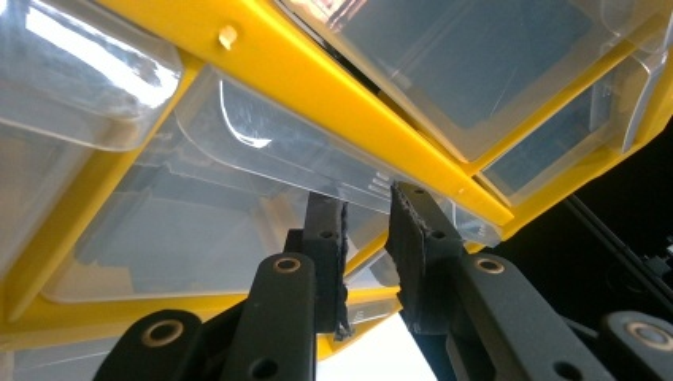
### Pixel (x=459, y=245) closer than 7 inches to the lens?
Yes.

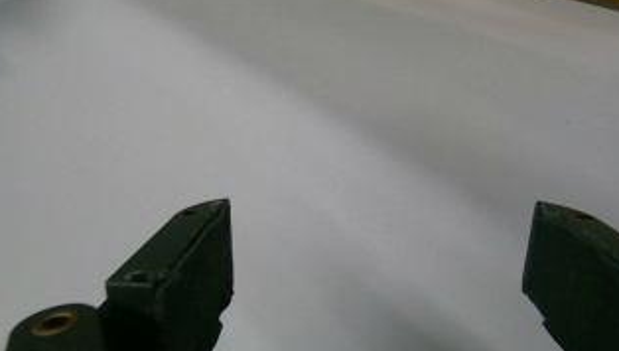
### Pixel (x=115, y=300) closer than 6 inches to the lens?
Yes.

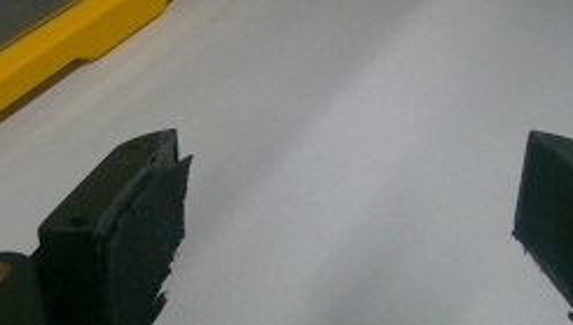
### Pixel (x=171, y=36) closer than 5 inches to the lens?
No.

